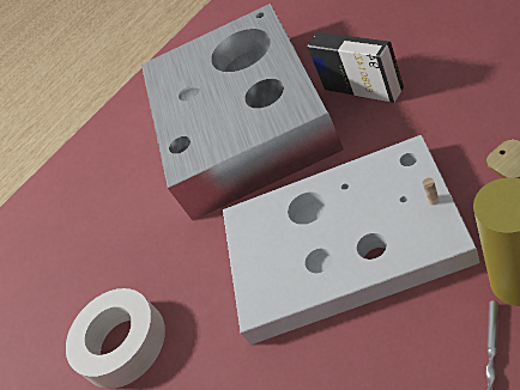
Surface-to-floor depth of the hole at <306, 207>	1.2 cm
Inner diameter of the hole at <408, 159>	1.1 cm
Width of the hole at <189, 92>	1.8 cm
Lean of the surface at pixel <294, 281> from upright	90 degrees
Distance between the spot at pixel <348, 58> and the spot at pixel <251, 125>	8.4 cm
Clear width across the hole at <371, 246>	1.8 cm
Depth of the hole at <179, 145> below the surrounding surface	1.0 cm
